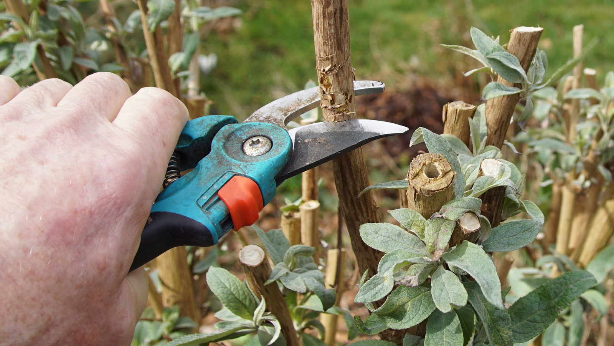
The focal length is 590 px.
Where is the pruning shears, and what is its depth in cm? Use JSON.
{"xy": [245, 166], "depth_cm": 29.3}
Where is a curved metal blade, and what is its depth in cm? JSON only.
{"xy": [304, 103], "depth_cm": 32.0}
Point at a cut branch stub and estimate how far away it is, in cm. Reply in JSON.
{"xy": [509, 103], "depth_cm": 29.9}
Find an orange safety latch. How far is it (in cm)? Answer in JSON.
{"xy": [242, 200], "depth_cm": 28.0}
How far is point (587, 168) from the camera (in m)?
0.445
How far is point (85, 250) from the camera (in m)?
0.235
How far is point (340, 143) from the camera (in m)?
0.289
